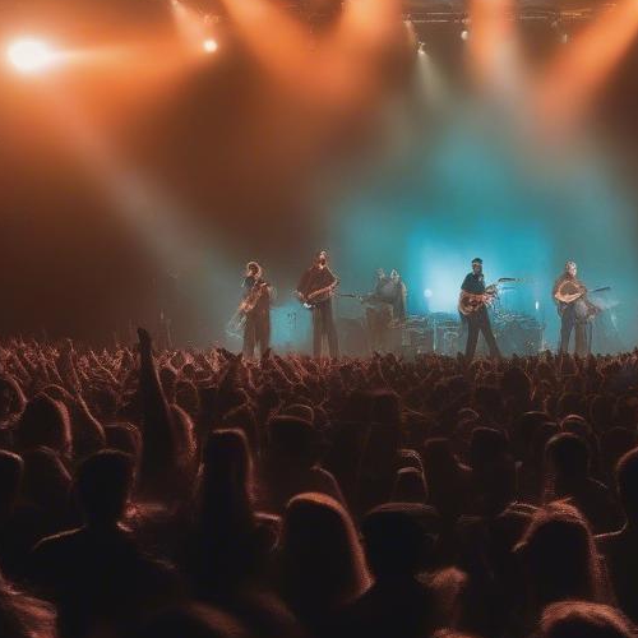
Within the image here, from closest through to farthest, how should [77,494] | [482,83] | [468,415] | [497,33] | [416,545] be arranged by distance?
[416,545]
[77,494]
[468,415]
[497,33]
[482,83]

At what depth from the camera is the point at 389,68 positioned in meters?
24.5

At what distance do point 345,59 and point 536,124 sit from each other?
5971 millimetres

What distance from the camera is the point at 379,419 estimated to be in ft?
17.1

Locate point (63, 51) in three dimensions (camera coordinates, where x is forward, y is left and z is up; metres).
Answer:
(20.65, 5.54, 5.90)

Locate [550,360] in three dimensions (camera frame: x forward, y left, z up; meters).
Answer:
(12.48, -3.28, -0.59)

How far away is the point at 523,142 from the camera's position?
26031mm

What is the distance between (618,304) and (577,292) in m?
7.59

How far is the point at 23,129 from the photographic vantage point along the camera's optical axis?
21.8 meters

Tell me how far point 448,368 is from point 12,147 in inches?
535

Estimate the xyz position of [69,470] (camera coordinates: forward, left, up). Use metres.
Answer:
(4.57, 1.17, -0.72)

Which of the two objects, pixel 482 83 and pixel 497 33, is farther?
pixel 482 83

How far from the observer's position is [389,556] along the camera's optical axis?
2426mm

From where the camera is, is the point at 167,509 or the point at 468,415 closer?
the point at 167,509

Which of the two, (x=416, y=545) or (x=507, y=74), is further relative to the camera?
(x=507, y=74)

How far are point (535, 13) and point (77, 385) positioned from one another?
1502cm

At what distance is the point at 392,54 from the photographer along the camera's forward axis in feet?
77.2

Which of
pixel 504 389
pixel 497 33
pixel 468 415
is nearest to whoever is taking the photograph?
pixel 468 415

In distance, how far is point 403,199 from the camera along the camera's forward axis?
27.6 metres

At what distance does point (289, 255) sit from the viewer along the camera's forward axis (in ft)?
88.8

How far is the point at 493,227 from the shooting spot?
27666mm

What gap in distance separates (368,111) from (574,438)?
23.0 metres

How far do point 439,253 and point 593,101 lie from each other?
681 cm
